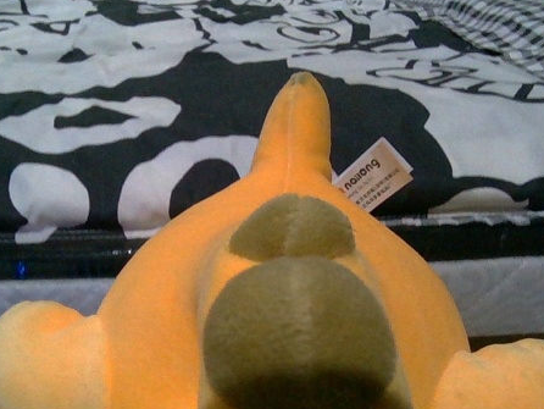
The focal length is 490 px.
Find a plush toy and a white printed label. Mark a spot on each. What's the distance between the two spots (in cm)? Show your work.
Plush toy: pixel (276, 326), depth ≈ 6.2 cm
White printed label: pixel (381, 171), depth ≈ 20.5 cm
Difference across the image ≈ 7.3 cm
Depth difference = 20.5 − 6.2 = 14.3 cm
Total distance = √(difference across the image² + depth difference²) = √(7.3² + 14.3²) = 16.1 cm
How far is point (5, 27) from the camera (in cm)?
65.8
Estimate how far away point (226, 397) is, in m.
0.063
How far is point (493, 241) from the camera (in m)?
0.270
